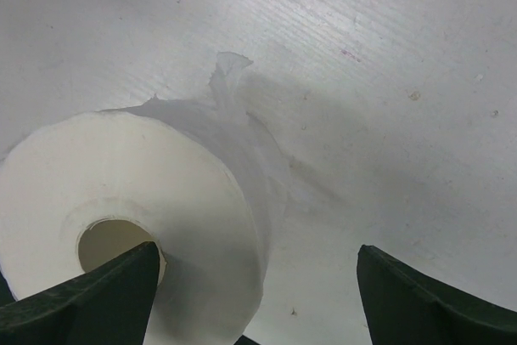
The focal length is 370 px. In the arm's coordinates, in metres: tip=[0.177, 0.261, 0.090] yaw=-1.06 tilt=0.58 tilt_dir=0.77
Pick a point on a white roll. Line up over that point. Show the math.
White roll: at (163, 166)
Spot straight below the gripper: (257, 248)
Gap right in the picture ≈ -0.029 m
Gap up in the picture ≈ 0.036 m
Picture right, in the arm's axes = (cos(yaw), sin(yaw)) = (cos(-1.06), sin(-1.06)) = (0.489, -0.872)
Picture up, in the arm's axes = (-sin(yaw), cos(yaw)) = (0.872, 0.489)
Move = gap right * picture right + gap up * picture up = -0.029 * (0.489, -0.872) + 0.036 * (0.872, 0.489) = (0.017, 0.043) m
New position = tip + move = (0.177, 0.261) + (0.017, 0.043) = (0.194, 0.304) m
Distance to move = sqrt(0.017^2 + 0.043^2) = 0.046 m
Already lined up (within 0.02 m)? 0.046 >= 0.02, so no
